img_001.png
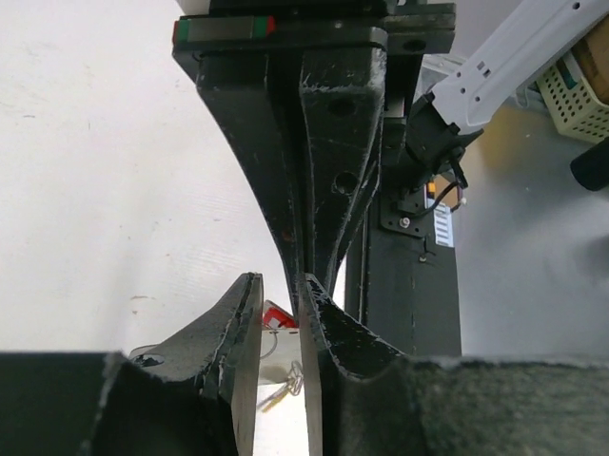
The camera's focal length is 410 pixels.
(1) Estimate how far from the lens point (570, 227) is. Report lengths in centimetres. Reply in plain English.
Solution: It's roughly 68.3 centimetres from the lens.
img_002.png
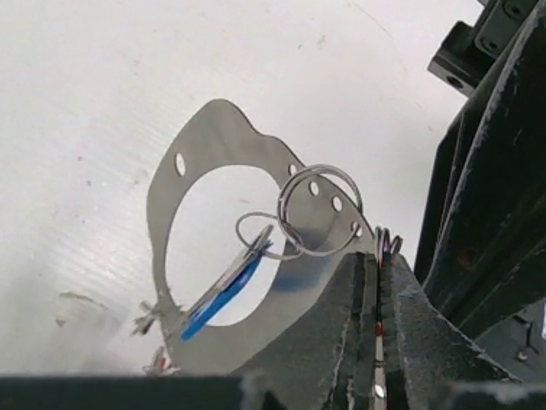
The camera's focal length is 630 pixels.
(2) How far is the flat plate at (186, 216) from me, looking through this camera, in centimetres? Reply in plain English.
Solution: About 43.1 centimetres.
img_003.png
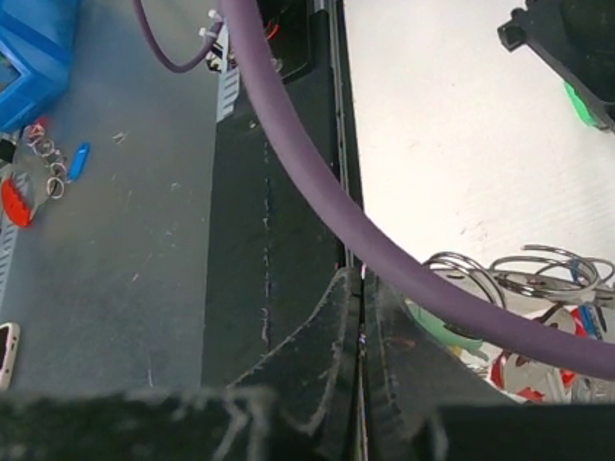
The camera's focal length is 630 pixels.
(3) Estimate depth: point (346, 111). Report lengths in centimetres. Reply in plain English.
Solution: Maybe 49.1 centimetres.
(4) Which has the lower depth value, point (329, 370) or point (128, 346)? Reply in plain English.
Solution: Pretty sure it's point (329, 370).
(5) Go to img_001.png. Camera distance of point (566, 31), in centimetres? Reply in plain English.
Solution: The depth is 38.0 centimetres.
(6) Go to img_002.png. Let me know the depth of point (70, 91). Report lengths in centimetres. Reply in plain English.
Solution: Roughly 42.5 centimetres.
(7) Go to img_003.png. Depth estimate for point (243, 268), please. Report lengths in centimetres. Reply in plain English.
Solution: Roughly 49.6 centimetres.
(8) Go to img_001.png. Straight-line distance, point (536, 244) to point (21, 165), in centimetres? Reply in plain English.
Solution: The distance is about 70.7 centimetres.
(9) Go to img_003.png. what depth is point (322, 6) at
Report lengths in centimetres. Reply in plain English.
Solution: It's 55.7 centimetres away.
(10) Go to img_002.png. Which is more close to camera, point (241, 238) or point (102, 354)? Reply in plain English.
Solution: Point (102, 354), by the look of it.
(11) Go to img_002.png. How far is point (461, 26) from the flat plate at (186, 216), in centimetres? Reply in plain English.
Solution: About 27.7 centimetres, straight-line.
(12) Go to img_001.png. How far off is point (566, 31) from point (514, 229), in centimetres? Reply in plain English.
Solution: Around 32.9 centimetres, point to point.
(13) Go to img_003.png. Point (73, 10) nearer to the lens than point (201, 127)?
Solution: No
